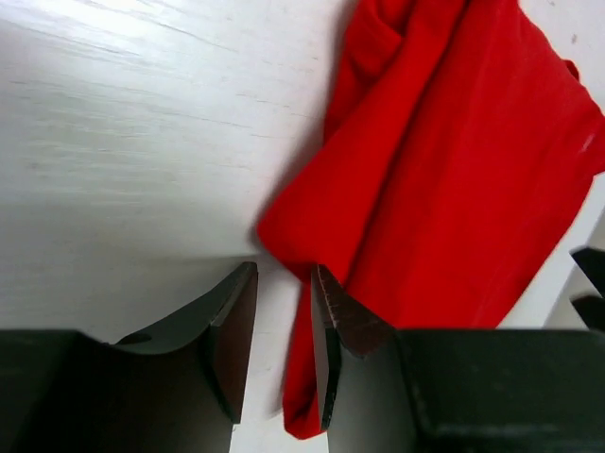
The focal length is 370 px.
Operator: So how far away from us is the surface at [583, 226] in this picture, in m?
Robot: 0.513 metres.
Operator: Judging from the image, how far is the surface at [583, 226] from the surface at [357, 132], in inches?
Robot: 21.0 inches.
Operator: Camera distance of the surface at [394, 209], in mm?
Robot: 157 millimetres.
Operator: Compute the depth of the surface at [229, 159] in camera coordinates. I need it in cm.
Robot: 12.5 centimetres.
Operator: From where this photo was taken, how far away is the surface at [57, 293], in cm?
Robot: 10.7 centimetres.
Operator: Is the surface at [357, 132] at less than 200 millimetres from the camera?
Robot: Yes.
